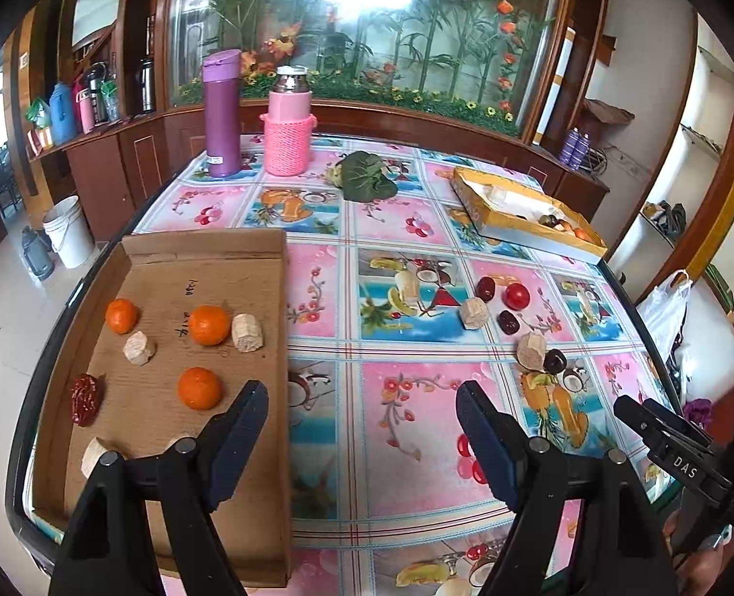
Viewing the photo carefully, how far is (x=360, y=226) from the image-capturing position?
37.5 cm

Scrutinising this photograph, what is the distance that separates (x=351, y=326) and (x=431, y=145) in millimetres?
1251

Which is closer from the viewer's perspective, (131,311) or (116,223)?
(131,311)

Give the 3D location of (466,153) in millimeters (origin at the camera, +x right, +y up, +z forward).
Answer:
(486, 703, 1258)

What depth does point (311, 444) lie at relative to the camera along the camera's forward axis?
0.615 ft

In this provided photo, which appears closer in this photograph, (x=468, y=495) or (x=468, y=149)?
(x=468, y=495)

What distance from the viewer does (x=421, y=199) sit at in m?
0.464

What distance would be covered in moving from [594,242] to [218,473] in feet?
2.122

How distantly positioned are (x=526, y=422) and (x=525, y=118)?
1548 millimetres

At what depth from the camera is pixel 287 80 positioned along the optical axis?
0.339m

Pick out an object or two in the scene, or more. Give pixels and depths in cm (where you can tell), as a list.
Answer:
- wrinkled red date [84,399]
- green leafy vegetable [367,177]: 42.0 cm
- purple bottle [222,115]: 36.1 cm
- yellow box [504,216]: 37.7 cm
- red tomato [517,296]: 30.4 cm
- flat cardboard tray [210,264]: 28.5 cm

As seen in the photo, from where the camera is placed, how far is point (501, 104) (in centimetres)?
113.9

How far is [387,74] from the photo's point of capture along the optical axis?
1049 mm

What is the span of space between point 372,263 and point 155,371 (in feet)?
0.803

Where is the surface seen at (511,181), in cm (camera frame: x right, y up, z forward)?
(29.7, 24.0, 52.4)

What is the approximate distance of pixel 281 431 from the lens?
16.9 cm

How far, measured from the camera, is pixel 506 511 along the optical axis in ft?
0.532

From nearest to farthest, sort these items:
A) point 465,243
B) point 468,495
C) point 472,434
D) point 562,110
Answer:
point 472,434 → point 468,495 → point 465,243 → point 562,110
